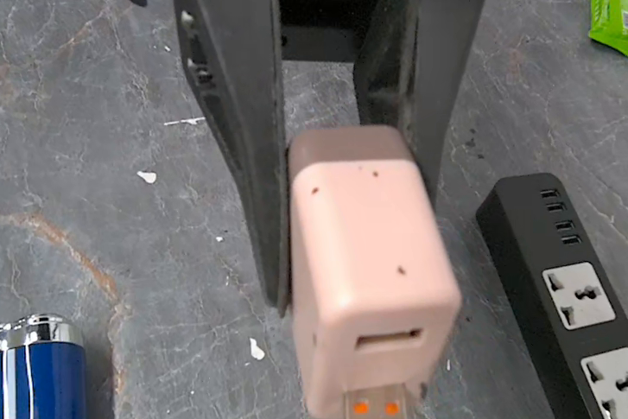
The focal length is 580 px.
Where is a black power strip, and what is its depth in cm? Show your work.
Position in the image: (605, 393)
Opposite edges: (523, 336), (618, 297)
Apparent size = √((618 - 523)² + (336 - 297)²) = 103 px
Real size ≈ 5.8 cm
Distance = focal length · real size / apparent size = 580 · 5.8 / 103 = 32.7 cm
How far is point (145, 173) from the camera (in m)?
0.34
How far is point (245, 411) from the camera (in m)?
0.28
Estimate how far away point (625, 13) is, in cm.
49.9
